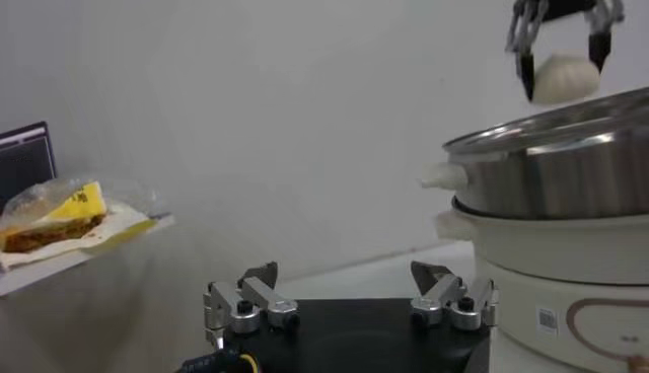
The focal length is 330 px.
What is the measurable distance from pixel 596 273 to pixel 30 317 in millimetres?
1162

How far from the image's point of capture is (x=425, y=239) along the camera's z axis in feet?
2.29

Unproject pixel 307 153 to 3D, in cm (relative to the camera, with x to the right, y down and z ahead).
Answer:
(-4.2, -7.6, 69.8)

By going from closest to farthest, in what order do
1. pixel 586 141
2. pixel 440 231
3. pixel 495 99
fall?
1. pixel 586 141
2. pixel 440 231
3. pixel 495 99

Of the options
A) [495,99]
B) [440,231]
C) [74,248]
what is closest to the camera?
[440,231]

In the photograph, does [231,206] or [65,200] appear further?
[231,206]

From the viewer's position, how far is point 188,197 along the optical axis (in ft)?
2.44

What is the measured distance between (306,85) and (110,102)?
44.2 cm

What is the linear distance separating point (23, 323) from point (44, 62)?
0.65 m

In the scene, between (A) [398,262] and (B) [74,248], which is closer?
(B) [74,248]

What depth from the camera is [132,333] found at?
0.81m

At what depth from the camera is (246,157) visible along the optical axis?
71.5 centimetres

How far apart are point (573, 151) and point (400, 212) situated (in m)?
0.45

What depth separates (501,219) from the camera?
1.006ft

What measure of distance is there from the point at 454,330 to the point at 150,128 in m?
0.76

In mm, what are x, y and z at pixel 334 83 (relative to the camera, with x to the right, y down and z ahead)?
(13, -213, 670)

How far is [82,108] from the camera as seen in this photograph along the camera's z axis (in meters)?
0.74

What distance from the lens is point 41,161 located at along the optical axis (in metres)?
0.71

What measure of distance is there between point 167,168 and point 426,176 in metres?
0.59

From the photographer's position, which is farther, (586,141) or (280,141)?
(280,141)

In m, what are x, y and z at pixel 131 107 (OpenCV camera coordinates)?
(-0.431, -0.179, 0.726)

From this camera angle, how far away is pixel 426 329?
14.9 cm

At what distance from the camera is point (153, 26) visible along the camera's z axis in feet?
2.27
